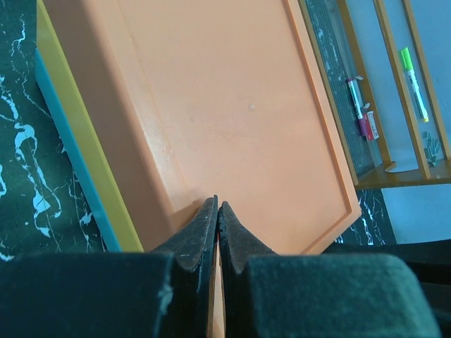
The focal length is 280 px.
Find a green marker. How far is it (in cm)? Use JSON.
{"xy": [404, 53], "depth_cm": 48.7}
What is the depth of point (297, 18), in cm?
21.0
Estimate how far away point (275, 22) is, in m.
0.201
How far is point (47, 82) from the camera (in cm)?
25.0
